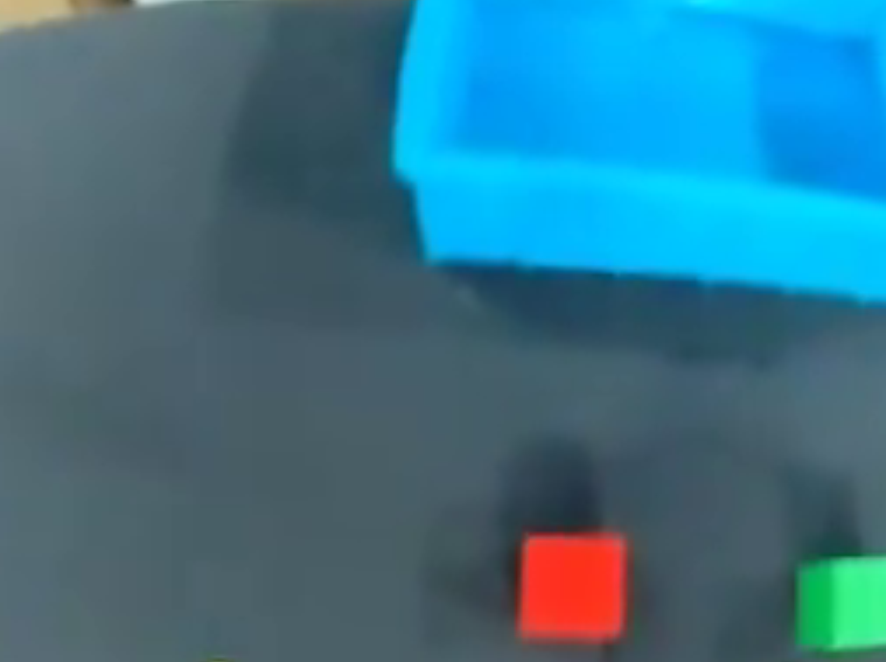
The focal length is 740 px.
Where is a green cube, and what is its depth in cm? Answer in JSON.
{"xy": [856, 597], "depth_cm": 21.9}
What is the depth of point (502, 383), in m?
0.27
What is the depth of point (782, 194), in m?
0.21
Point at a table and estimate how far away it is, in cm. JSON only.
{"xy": [57, 359], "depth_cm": 26.3}
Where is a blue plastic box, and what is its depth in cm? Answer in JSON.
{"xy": [684, 222], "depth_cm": 23.4}
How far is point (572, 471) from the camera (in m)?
0.26
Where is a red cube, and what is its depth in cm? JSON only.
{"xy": [576, 583], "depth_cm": 21.8}
